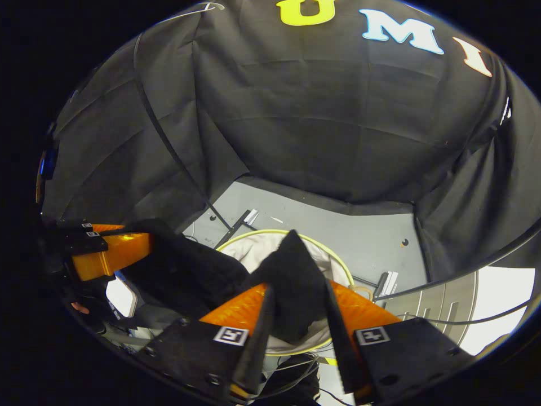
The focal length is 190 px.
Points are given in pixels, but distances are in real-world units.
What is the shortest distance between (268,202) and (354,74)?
827mm

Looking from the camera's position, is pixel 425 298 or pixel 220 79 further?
pixel 220 79

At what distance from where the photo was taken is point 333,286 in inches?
5.03

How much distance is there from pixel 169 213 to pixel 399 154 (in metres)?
1.20

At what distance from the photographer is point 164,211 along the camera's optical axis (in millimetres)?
841

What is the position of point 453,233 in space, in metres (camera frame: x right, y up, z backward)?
(0.896, -0.168, -0.534)

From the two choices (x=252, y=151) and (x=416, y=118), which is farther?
(x=252, y=151)

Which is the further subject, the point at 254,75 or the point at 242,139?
the point at 242,139

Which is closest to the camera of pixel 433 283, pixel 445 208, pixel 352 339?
pixel 352 339

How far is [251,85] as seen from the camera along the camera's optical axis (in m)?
0.66

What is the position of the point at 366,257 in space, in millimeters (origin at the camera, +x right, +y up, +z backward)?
(440, -291, -721)

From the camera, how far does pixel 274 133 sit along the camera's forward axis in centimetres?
82.7

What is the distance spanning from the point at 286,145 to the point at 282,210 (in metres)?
0.38

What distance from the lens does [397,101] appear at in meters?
0.47

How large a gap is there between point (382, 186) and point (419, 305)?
2.426 ft

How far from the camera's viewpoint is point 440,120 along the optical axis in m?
0.42

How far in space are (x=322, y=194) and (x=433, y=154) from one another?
67.4 cm

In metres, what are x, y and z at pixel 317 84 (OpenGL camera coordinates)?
(0.162, 0.541, -0.563)

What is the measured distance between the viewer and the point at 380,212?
2.847 ft

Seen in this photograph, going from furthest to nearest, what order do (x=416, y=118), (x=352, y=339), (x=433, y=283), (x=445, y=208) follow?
1. (x=445, y=208)
2. (x=416, y=118)
3. (x=433, y=283)
4. (x=352, y=339)

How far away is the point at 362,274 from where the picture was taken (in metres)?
0.67

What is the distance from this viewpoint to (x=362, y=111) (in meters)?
0.58

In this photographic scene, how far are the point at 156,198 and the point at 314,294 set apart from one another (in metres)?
0.90
